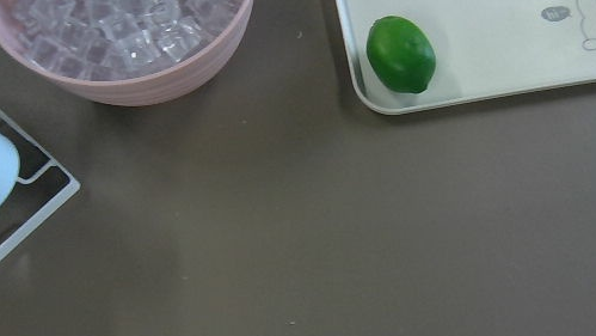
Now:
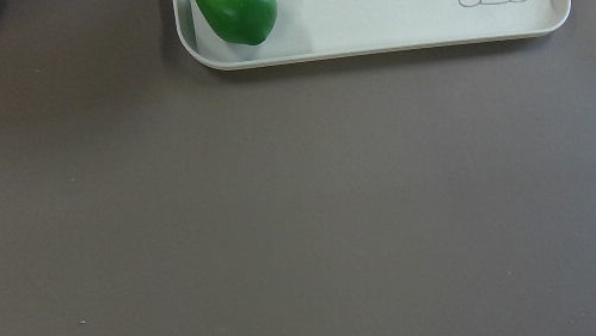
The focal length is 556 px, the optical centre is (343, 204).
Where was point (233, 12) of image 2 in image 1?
[402, 68]
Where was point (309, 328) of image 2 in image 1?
[476, 328]
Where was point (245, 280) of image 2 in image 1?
[419, 288]
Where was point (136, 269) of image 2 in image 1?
[332, 279]
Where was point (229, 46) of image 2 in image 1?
[394, 94]
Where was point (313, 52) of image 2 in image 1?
[463, 96]
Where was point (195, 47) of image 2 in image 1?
[367, 97]
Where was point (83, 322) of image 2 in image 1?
[293, 322]
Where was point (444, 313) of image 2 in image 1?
[590, 317]
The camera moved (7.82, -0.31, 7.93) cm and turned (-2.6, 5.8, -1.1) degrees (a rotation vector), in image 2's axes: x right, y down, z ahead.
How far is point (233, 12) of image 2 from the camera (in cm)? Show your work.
Same point in image 1: (402, 68)
Lens distortion: small
With the camera's turn undone = (402, 68) rotated by (2.6, -5.8, 1.1) degrees = (349, 42)
Shift in x = 349 - 233 = 116 px
Pixels from centre = 349 - 343 = 6 px
Depth = (focal length · move right - pixels from centre · move ahead) / shift = (556 · 7.82 - 6 · 7.93) / 116 = (4347.92 - 47.58) / 116 = 4300.34 / 116 = 37.1 cm
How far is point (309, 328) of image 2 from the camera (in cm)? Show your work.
Same point in image 1: (476, 328)
Lens distortion: small
With the camera's turn undone = (476, 328) rotated by (2.6, -5.8, 1.1) degrees = (415, 302)
Shift in x = 415 - 309 = 106 px
Pixels from centre = 415 - 343 = 72 px
Depth = (focal length · move right - pixels from centre · move ahead) / shift = (556 · 7.82 - 72 · 7.93) / 106 = (4347.92 - 570.96) / 106 = 3776.96 / 106 = 35.6 cm
